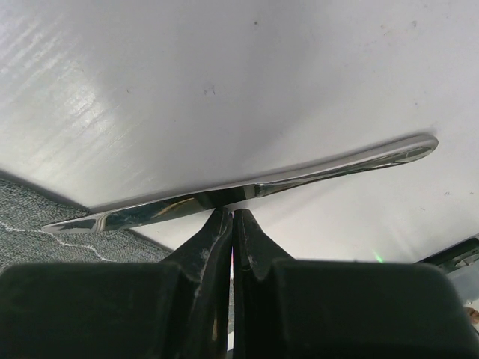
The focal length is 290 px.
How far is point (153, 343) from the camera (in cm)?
2.8
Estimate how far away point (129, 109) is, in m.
0.094
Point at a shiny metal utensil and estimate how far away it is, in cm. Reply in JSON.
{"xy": [398, 152], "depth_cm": 15.0}
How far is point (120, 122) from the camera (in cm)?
9.7
